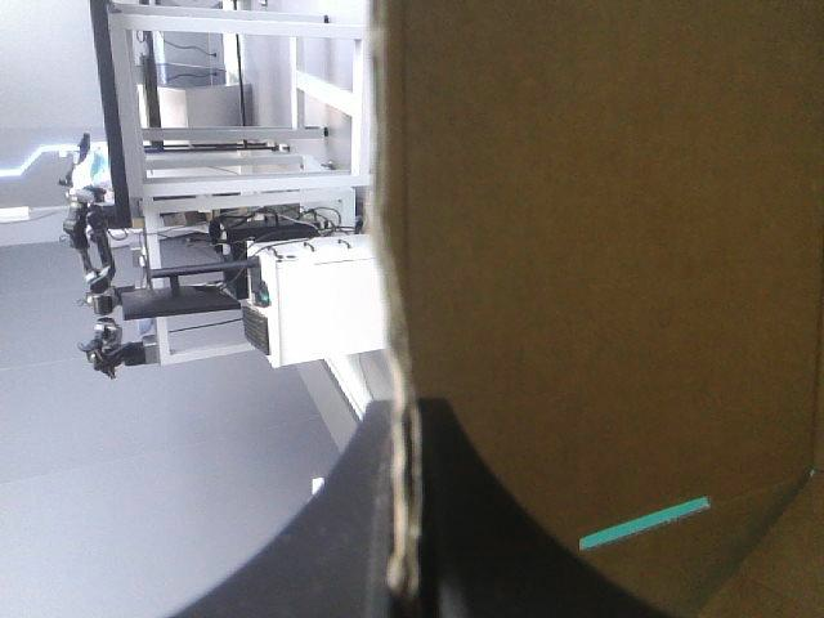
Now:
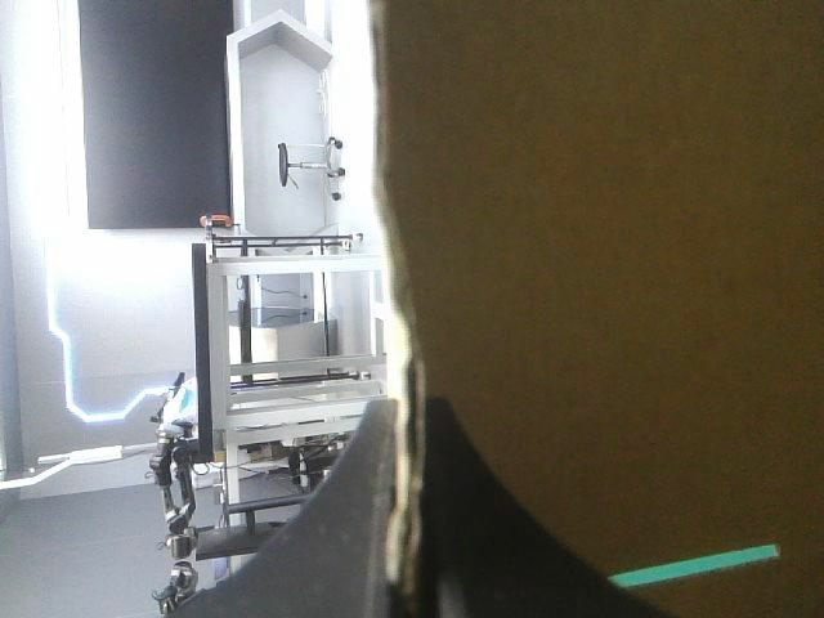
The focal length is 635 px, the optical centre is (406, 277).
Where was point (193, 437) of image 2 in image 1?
[107, 202]
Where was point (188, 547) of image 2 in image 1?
[110, 305]
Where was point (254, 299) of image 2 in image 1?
[157, 54]
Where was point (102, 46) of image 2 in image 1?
out of view
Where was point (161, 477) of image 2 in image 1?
[76, 240]
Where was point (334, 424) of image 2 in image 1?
[251, 197]
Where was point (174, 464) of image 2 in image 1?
[89, 228]
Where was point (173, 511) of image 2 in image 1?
[92, 273]
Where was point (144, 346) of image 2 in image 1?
[37, 100]
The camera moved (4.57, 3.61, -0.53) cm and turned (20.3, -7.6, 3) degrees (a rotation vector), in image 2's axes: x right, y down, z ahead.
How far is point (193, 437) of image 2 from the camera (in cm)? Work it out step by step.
Match in image 1: (107, 202)
Lens distortion: small
Corrected for the turn = (107, 202) rotated by (-20.3, 7.6, -3) degrees = (201, 442)
Parallax in x = 201 - 193 = 8 px, too small to triangulate
Depth ≈ 307.7 cm
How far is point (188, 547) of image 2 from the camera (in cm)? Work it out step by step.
Match in image 1: (110, 305)
Lens distortion: small
Corrected for the turn = (110, 305) rotated by (-20.3, 7.6, -3) degrees = (195, 551)
Parallax in x = 195 - 188 = 7 px, too small to triangulate
Depth ≈ 334.8 cm
